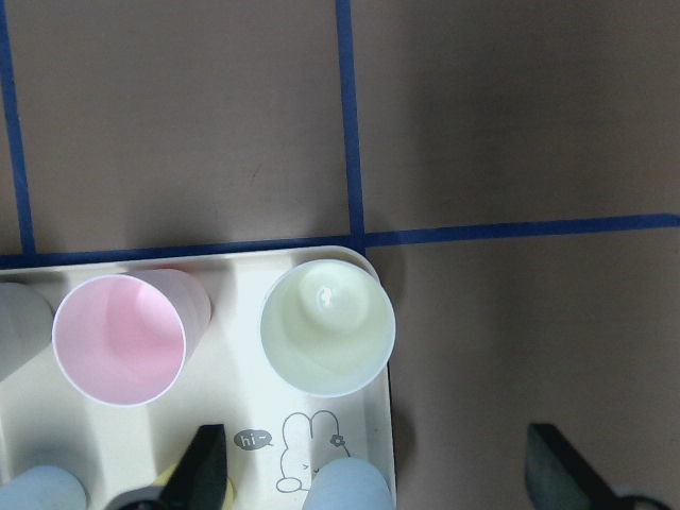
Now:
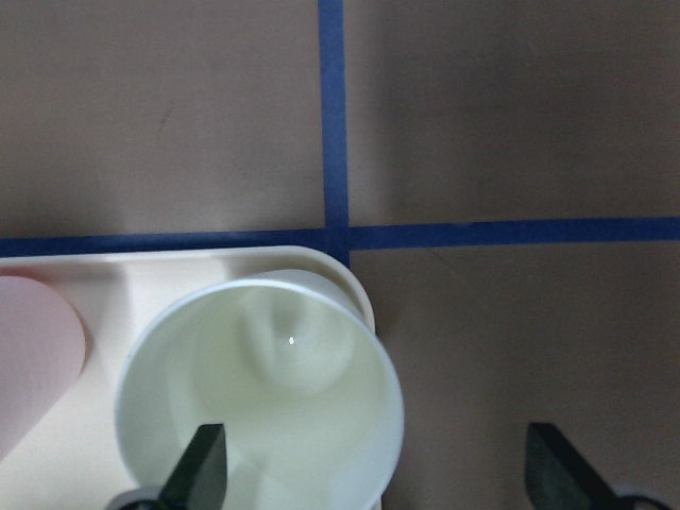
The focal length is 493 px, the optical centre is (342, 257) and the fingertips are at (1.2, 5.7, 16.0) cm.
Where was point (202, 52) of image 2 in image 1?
[275, 136]
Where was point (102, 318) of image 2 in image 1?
[219, 292]
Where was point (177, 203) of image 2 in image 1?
[263, 223]
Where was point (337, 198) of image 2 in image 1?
[357, 216]
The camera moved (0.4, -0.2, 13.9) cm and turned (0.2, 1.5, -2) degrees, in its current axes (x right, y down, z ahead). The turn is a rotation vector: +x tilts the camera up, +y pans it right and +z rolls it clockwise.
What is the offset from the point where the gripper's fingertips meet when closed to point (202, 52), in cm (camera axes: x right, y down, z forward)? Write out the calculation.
Match in image 1: (275, 136)
Lens distortion: small
Without the rotation = (275, 136) rotated by (-0.2, -1.5, 2) degrees = (266, 135)
Shift in y = 135 − 52 = 83 px
Pixels from centre = 135 − 257 = -122 px
Depth = (focal length × move down − pixels from centre × move ahead) ÷ shift = (493 × (-0.2) − (-122) × 13.9) ÷ 83 = (-98.6 − (-1695.8)) ÷ 83 = 1597.2 ÷ 83 = 19.2 cm
Right of the camera = (x − centre x) × depth ÷ focal length = (202 − 342) × 19.2 ÷ 493 = -5.5 cm
Down from the camera = (y − centre y) × depth ÷ focal length = (52 − 257) × 19.2 ÷ 493 = -8.0 cm
Offset = (right, down, depth) − fingertips = (-5.5, -8.0, 19.2) − (1.2, 5.7, 16.0) = (-6.7, -13.7, 3.2) cm
If I closed now, would that point be between the fingertips? no
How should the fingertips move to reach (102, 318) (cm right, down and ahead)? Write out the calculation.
Match in image 1: (219, 292)
Lens distortion: small
Without the rotation = (219, 292) rotated by (-0.2, -1.5, 2) degrees = (204, 289)
Shift in x = 204 − 102 = 102 px
Pixels from centre = 204 − 342 = -138 px
Depth = (focal length × move right − pixels from centre × move ahead) ÷ shift = (493 × 0.4 − (-138) × 13.9) ÷ 102 = (197.2 − (-1918.2)) ÷ 102 = 2115.4 ÷ 102 = 20.7 cm
Right of the camera = (x − centre x) × depth ÷ focal length = (102 − 342) × 20.7 ÷ 493 = -10.1 cm
Down from the camera = (y − centre y) × depth ÷ focal length = (318 − 257) × 20.7 ÷ 493 = 2.6 cm
Offset = (right, down, depth) − fingertips = (-10.1, 2.6, 20.7) − (1.2, 5.7, 16.0) = (-11.3, -3.1, 4.7) cm
If I closed now, would that point be between the fingertips? no
